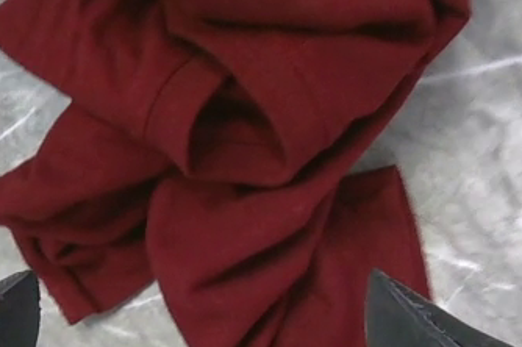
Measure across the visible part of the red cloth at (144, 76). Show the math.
True size ≈ 16.3 cm
Edges: (2, 48), (385, 125)
Size in pixels = √((385 − 2)² + (125 − 48)²) = 391 px
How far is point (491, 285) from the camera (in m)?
0.25
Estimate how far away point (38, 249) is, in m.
0.29
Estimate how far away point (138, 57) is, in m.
0.23
